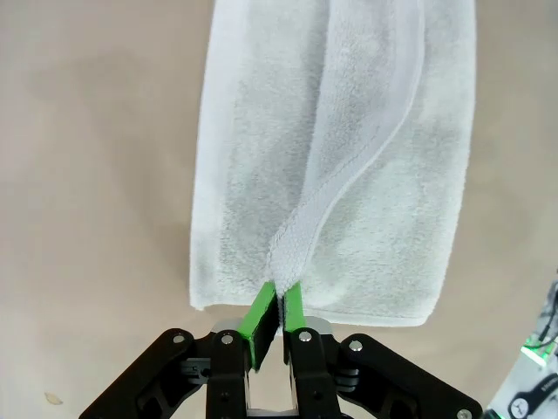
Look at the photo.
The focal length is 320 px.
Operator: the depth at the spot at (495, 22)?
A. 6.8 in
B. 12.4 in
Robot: A. 6.8 in
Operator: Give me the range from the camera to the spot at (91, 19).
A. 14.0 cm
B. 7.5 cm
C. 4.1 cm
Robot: A. 14.0 cm
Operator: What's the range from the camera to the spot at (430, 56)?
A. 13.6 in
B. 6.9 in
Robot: B. 6.9 in
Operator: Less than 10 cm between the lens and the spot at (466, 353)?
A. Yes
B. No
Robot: B. No
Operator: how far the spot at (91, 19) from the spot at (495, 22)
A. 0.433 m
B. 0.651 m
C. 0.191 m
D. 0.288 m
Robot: D. 0.288 m
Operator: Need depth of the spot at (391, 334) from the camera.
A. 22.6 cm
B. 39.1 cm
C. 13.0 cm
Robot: A. 22.6 cm
